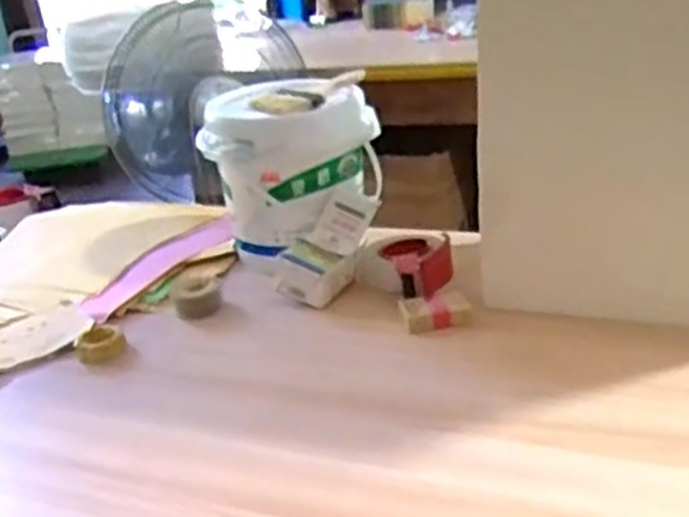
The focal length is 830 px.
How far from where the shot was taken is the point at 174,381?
3.411 feet

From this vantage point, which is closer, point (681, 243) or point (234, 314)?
point (681, 243)

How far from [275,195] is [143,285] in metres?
0.259

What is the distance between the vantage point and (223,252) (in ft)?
4.593

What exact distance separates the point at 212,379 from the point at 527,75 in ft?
1.777

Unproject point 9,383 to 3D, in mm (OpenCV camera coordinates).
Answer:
(-441, 165, 1086)

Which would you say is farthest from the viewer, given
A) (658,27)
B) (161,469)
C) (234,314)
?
(234,314)

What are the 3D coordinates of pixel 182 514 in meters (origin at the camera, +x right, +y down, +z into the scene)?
(-0.160, 0.252, 0.818)

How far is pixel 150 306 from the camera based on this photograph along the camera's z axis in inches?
48.83

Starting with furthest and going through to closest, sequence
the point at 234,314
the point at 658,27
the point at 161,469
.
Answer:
the point at 234,314 → the point at 658,27 → the point at 161,469

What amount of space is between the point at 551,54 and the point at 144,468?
676 millimetres

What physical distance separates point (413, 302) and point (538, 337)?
0.569 feet

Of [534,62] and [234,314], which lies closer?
[534,62]

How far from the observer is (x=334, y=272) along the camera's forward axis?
1177 millimetres

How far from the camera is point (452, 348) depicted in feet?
3.465

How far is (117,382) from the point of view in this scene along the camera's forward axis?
1058 mm

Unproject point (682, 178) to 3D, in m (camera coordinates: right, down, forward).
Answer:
(0.406, -0.097, 1.005)

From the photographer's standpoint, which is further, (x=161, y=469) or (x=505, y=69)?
(x=505, y=69)

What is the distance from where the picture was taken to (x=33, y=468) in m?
0.891

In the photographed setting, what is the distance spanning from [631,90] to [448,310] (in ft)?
1.160

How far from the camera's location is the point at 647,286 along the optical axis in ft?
3.432

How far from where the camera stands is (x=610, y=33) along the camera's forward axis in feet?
3.247

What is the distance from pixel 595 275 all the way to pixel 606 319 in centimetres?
5.8
